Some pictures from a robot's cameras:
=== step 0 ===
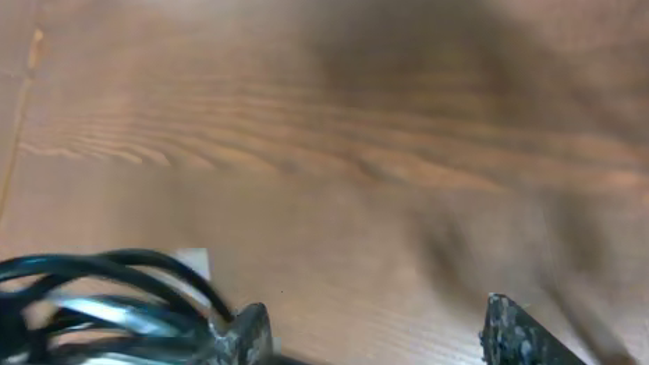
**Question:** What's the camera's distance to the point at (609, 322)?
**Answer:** 0.194 m

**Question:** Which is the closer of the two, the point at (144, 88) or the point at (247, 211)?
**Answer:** The point at (247, 211)

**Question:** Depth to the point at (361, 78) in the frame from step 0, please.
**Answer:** 0.321 m

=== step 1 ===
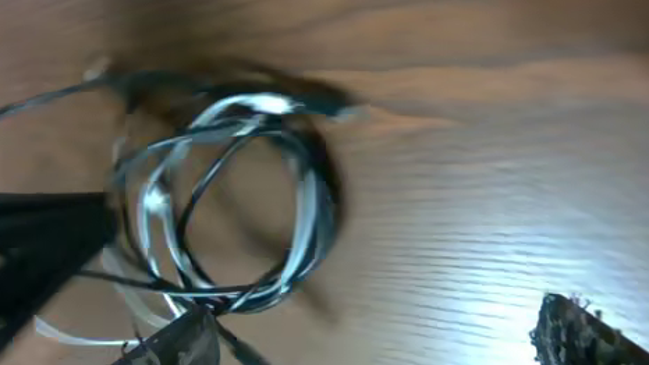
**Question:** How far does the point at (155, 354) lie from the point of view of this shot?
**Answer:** 0.078 m

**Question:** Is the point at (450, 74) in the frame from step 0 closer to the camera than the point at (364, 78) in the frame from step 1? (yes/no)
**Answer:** No

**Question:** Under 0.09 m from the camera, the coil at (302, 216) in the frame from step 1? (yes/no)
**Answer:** No

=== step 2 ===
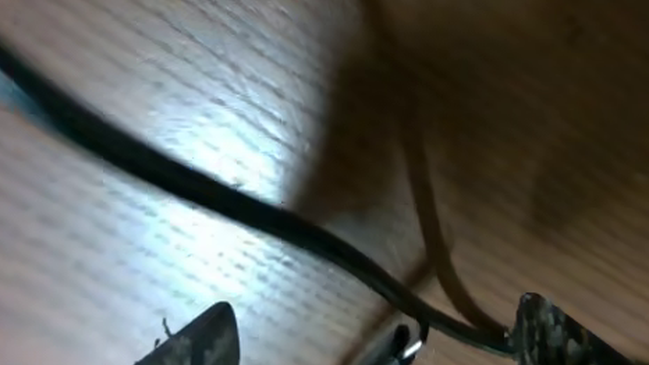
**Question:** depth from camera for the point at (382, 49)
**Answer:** 0.098 m

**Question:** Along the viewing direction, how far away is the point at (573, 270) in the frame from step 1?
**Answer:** 0.163 m

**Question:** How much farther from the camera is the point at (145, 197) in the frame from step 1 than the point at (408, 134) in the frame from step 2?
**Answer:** 0.215 m

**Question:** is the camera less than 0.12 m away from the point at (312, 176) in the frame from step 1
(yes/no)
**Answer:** No

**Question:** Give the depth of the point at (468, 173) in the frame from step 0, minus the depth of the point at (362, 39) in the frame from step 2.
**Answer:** 0.155 m

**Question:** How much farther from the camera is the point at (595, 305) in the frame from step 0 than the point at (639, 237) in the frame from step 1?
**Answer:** 0.052 m

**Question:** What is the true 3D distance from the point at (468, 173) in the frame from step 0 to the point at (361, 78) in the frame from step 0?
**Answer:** 0.111 m

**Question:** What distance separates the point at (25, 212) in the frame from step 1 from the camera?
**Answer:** 0.198 m

